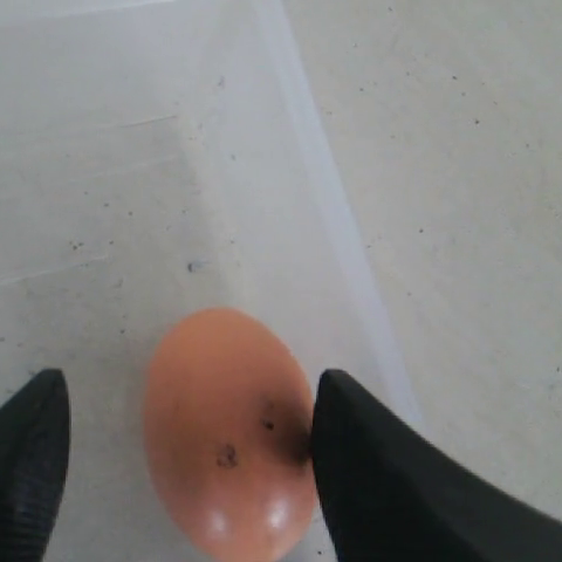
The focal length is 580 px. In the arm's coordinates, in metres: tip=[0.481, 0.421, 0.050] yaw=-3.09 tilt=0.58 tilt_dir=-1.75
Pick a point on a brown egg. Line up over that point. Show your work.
Brown egg: pixel (228, 403)
Spot straight below the gripper: (194, 411)
Offset right in the image ≈ 0.007 m
Offset up in the image ≈ 0.002 m
Image right, in the arm's axes = (cos(yaw), sin(yaw)) = (cos(-3.09), sin(-3.09)) = (-0.999, -0.052)
Image up, in the arm's axes = (-sin(yaw), cos(yaw)) = (0.052, -0.999)
Move = offset right * image right + offset up * image up = 0.007 * (-0.999, -0.052) + 0.002 * (0.052, -0.999) = (-0.007, -0.002) m
Target = tip + move = (0.481, 0.421) + (-0.007, -0.002) = (0.474, 0.419) m
Distance to move = sqrt((-0.007)^2 + (-0.002)^2) = 0.007 m
Lined up to begin with (within 0.02 m)? 0.007 < 0.02, so yes
